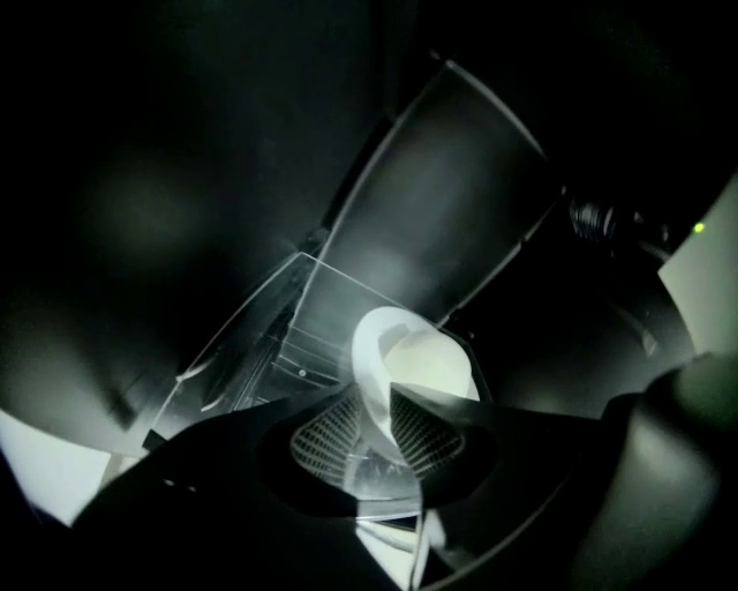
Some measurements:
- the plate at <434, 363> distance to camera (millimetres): 127
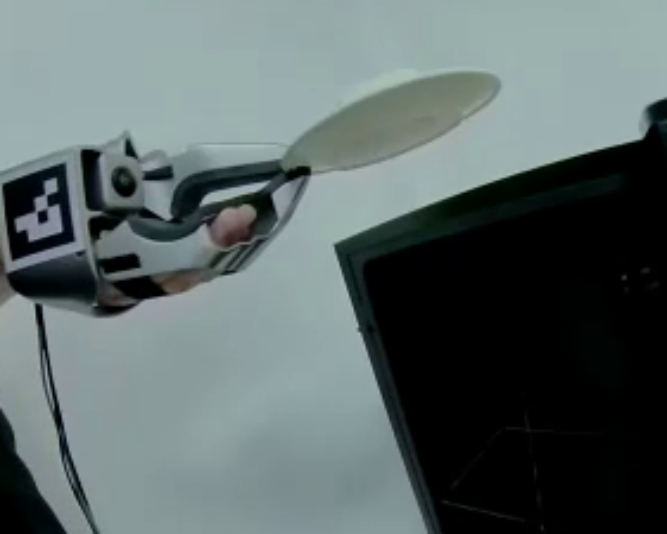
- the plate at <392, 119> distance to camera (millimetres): 246
